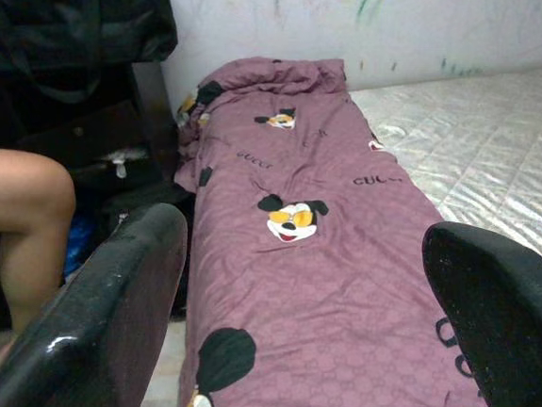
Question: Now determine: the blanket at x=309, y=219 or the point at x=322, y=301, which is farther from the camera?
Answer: The blanket at x=309, y=219 is deeper.

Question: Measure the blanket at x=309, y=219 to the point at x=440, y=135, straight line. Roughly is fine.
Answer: About 51 cm, straight-line.

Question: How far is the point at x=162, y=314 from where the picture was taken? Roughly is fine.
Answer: The depth is 9 cm.

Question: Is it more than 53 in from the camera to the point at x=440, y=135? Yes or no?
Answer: No.

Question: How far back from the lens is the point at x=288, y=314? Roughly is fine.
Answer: About 52 cm.

